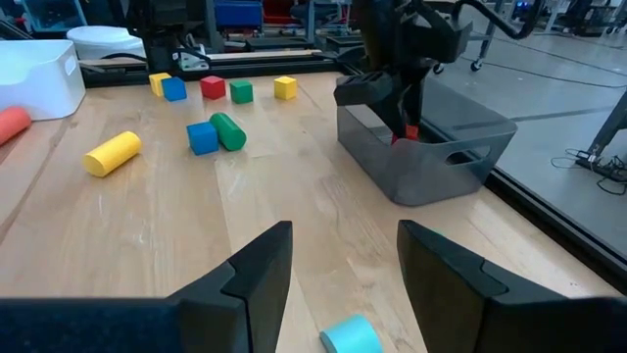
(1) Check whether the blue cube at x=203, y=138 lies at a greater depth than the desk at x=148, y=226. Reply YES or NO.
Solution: YES
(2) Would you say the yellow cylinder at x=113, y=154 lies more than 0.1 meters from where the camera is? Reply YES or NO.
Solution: YES
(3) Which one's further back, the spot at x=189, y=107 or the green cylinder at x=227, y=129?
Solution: the spot at x=189, y=107
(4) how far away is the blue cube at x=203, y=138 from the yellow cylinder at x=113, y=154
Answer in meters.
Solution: 0.100 meters
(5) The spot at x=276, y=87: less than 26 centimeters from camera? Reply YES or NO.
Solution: NO
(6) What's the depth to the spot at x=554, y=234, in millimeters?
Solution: 312 millimeters
